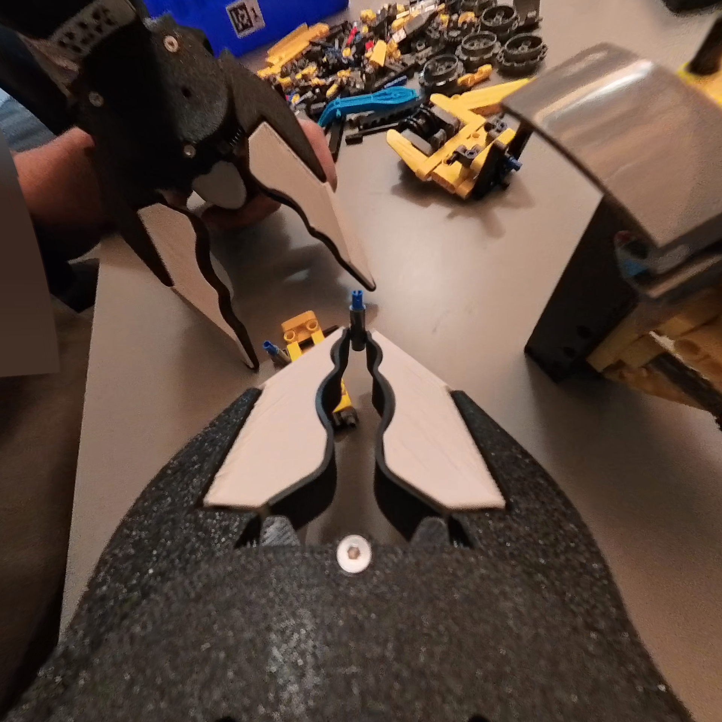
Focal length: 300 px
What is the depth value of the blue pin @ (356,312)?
about 13.6 centimetres
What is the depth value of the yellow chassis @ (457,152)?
about 20.2 centimetres
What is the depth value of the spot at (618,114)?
about 5.2 centimetres
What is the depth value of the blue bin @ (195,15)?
about 37.0 centimetres
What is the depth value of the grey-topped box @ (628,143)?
about 5.1 centimetres
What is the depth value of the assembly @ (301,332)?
about 20.1 centimetres
